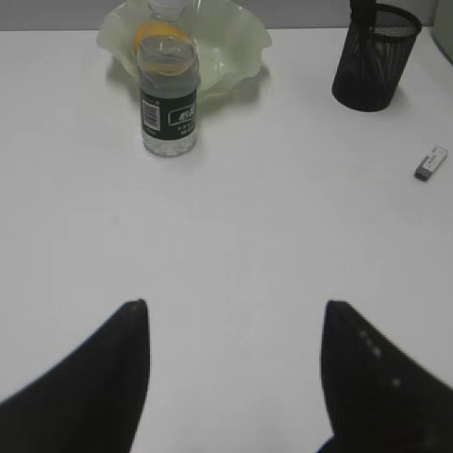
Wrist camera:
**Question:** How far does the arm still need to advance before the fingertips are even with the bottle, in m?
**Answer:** 0.360 meters

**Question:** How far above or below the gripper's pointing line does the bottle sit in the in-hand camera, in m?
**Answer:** up by 0.058 meters

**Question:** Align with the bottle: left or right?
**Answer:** left

